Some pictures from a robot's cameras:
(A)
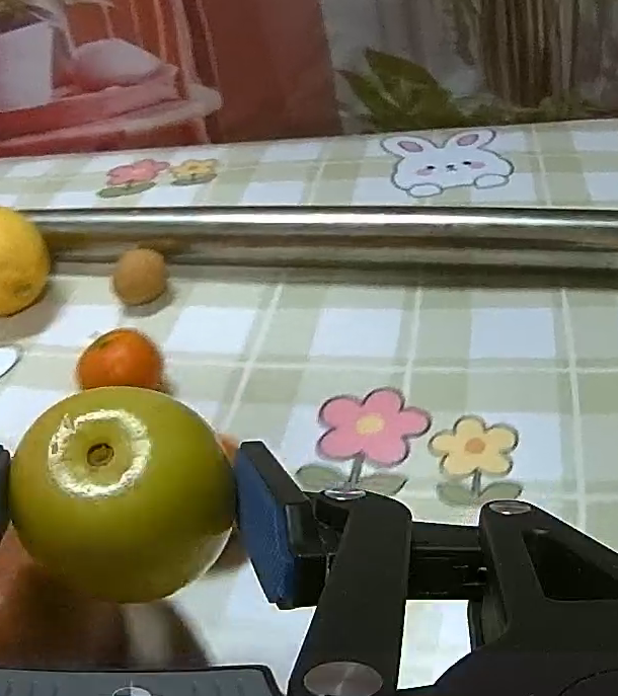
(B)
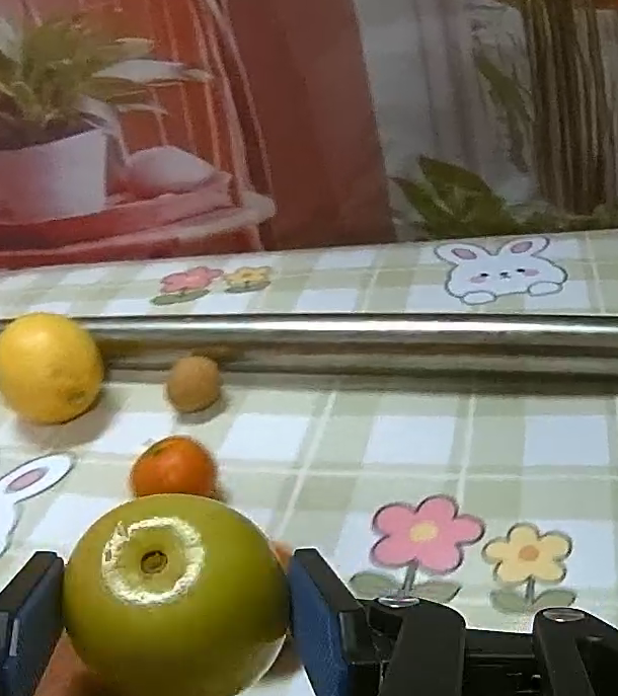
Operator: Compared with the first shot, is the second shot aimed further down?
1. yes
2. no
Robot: 2. no
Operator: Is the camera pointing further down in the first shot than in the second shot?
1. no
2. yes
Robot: 2. yes
